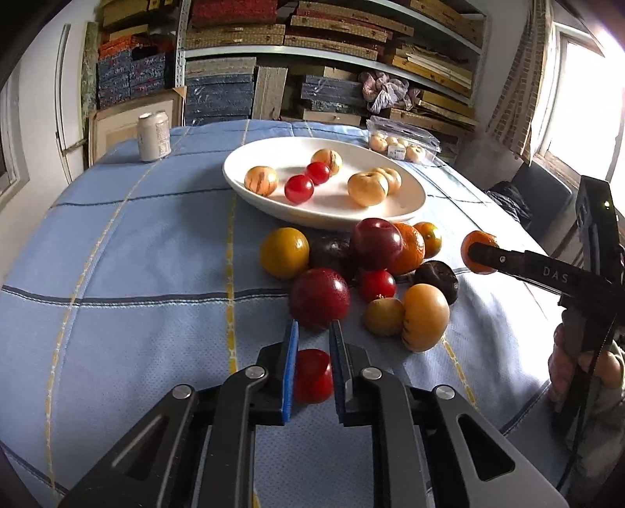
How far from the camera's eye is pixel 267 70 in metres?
0.972

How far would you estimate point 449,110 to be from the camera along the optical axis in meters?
1.156

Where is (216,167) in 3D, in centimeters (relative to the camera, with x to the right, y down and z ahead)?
(-14.7, -14.9, 32.2)

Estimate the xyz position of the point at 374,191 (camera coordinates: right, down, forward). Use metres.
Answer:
(0.065, -0.081, 0.246)

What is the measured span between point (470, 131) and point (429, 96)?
17.23 inches

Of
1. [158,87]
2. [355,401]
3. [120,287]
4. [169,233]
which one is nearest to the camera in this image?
[355,401]

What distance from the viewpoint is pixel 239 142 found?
423mm

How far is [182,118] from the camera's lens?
3.223ft

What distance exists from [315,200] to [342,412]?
0.758 ft

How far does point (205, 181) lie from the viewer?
0.288m

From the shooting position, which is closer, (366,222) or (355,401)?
(355,401)

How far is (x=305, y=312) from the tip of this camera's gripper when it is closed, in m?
0.016

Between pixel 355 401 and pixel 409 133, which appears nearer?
pixel 355 401

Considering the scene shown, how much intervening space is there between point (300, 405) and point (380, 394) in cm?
7.1

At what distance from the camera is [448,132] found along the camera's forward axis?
4.087 ft

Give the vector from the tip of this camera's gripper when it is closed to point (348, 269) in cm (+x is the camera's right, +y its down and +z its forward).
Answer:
(2.7, -3.2, 5.2)

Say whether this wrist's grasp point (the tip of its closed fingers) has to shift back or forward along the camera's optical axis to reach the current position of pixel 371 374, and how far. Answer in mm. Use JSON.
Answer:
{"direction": "back", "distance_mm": 51}

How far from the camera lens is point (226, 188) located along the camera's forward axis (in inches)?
10.91

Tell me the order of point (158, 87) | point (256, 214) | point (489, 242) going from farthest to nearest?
point (158, 87) → point (256, 214) → point (489, 242)

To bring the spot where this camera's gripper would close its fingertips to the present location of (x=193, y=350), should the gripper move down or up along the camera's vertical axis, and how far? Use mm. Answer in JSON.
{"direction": "down", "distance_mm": 19}

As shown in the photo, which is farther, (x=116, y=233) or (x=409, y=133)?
(x=409, y=133)

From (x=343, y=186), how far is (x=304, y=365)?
24.8cm

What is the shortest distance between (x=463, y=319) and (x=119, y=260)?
322 millimetres

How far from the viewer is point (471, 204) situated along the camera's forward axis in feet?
1.241

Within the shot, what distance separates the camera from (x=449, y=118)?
118.4 centimetres

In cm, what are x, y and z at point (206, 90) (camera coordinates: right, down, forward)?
(-58.4, -95.6, 95.8)

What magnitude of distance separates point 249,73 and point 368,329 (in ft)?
4.587
